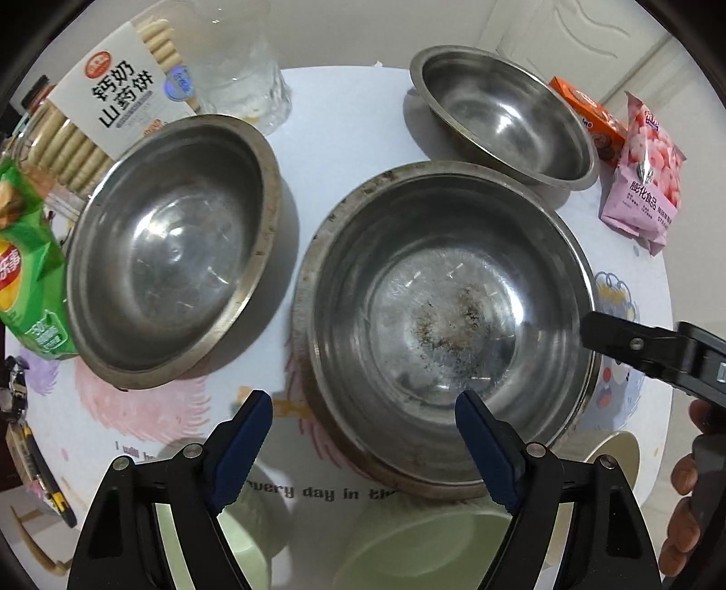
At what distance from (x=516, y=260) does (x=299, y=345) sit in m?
0.148

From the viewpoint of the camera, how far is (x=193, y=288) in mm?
169

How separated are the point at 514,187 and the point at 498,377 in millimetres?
127

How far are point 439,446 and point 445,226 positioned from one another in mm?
134

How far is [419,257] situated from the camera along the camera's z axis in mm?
179

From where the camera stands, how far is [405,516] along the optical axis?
11.6cm

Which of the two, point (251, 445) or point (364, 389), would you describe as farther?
point (364, 389)

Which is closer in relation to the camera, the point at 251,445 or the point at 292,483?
the point at 251,445

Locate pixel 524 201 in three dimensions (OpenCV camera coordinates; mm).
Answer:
(98, -72, 141)

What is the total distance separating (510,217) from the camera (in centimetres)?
15.0

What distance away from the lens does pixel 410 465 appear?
0.410ft

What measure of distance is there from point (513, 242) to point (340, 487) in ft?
0.648

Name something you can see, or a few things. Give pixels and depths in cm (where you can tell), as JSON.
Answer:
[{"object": "glass", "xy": [245, 73]}, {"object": "smaller bowl", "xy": [504, 114], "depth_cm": 20.8}, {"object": "orange box", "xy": [586, 114]}, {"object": "green chip bag", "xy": [27, 272]}, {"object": "large stained bowl", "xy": [449, 327], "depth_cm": 17.7}, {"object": "biscuit pack", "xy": [105, 105]}]

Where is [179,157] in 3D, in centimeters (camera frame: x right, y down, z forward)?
(-13.6, -11.9, 14.6)

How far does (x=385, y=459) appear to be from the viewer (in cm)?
12.1

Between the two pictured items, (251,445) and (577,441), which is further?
(577,441)

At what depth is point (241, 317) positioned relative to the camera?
0.169m

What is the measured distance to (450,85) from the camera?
0.609ft
